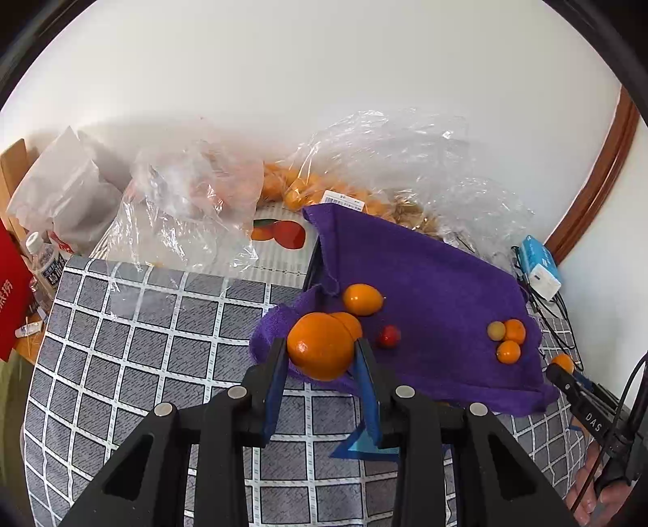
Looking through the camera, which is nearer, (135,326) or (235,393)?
(235,393)

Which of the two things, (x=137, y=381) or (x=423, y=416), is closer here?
(x=423, y=416)

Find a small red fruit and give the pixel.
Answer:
(389, 335)

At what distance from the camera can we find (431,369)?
0.738ft

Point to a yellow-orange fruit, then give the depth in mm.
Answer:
(361,299), 232 mm

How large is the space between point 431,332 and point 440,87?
36.6 cm

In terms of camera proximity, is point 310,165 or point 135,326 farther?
point 310,165

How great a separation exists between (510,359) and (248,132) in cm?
49.6

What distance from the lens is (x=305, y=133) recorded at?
0.340 m

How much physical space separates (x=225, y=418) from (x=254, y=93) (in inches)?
15.76

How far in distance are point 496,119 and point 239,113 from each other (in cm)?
44.1

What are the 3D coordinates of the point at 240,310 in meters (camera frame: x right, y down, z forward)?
(-0.073, 0.027, 0.221)

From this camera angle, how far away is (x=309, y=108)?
0.311 metres

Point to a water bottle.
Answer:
[45, 260]

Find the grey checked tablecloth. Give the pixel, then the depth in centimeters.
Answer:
(142,357), 17.0 centimeters

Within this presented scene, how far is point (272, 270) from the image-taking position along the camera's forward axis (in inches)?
10.63

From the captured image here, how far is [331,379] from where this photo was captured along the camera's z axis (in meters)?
0.109

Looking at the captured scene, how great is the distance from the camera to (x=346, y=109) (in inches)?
12.27

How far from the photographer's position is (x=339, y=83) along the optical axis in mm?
280

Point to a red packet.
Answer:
(12, 300)

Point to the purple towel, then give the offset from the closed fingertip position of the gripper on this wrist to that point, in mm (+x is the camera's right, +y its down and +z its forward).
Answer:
(425, 284), offset (136, -31, 170)

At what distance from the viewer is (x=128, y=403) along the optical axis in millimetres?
141

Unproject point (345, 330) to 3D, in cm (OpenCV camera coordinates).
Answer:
(1.2, 2.3, 11.1)
